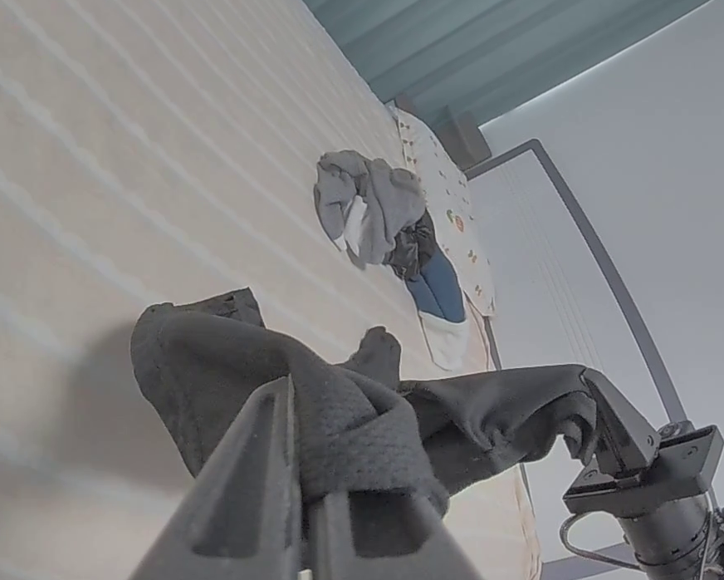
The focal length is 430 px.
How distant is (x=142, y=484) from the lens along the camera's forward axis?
0.924 ft

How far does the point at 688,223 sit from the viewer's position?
45.94 inches

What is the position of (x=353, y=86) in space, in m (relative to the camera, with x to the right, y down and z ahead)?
(-0.016, -0.617, 1.217)

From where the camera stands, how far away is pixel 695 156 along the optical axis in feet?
4.05

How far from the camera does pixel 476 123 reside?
6.288 ft

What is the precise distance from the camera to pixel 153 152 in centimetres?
37.9

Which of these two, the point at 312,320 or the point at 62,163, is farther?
the point at 312,320

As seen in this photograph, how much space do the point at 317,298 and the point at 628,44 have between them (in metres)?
1.96

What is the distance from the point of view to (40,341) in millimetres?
240

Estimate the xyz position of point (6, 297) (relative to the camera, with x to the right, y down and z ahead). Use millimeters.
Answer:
(-223, 18, 223)

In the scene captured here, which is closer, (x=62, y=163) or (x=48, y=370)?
(x=48, y=370)

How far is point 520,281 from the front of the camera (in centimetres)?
140.4

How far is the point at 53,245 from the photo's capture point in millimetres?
263

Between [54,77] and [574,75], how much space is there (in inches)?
81.20

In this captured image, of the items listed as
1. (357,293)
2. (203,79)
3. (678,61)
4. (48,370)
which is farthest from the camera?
(678,61)

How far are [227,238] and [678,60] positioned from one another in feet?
6.45

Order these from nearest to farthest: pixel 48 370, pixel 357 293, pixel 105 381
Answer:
1. pixel 48 370
2. pixel 105 381
3. pixel 357 293

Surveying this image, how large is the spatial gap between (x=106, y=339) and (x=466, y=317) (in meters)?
0.71

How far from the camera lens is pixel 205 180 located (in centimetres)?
44.5

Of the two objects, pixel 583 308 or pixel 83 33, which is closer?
pixel 83 33

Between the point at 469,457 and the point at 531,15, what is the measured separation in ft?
6.07

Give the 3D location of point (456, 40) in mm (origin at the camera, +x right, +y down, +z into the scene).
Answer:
(425, -1011, 1585)

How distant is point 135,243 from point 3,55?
198 millimetres
